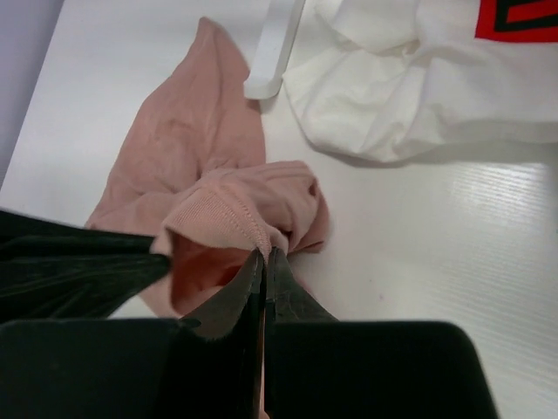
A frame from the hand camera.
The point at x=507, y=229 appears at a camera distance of 0.248m.
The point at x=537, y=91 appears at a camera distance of 0.208m.
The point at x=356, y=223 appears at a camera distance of 0.302m.
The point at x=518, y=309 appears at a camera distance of 0.237m.
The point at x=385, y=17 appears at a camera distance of 0.291m.
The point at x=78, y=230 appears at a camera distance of 0.169m.
